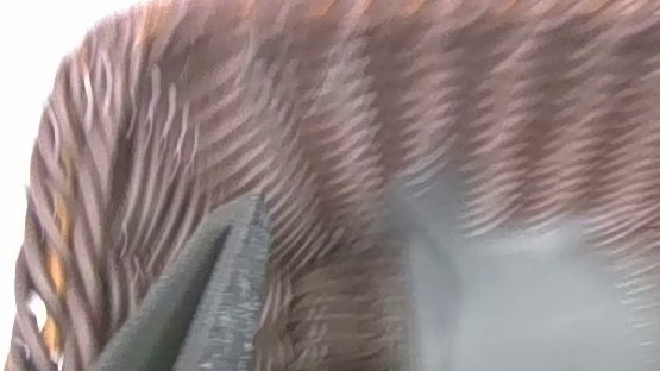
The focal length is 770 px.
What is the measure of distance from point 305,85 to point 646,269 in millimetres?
134

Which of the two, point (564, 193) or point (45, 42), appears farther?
point (45, 42)

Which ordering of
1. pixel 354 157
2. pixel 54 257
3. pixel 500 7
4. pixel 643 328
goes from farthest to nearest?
pixel 643 328 → pixel 354 157 → pixel 500 7 → pixel 54 257

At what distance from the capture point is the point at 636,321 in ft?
0.777

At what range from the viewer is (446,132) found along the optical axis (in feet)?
0.687

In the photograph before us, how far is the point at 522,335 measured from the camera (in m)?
0.238

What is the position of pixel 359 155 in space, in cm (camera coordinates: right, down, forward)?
(0.9, -0.8, 21.4)

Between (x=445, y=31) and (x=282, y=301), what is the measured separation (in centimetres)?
10.3

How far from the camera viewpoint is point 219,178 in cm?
19.5

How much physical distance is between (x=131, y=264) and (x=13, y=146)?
0.153 m

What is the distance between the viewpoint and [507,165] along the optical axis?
0.222 meters

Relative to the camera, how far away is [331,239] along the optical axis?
237 millimetres

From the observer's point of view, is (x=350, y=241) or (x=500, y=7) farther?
(x=350, y=241)

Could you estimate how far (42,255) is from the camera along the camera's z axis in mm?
152

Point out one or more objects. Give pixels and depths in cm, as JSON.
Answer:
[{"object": "basket", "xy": [639, 79], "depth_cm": 18.9}]

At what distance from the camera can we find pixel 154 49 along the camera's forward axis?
0.169 meters

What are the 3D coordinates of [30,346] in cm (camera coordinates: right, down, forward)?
(-5.4, 3.0, 14.8)
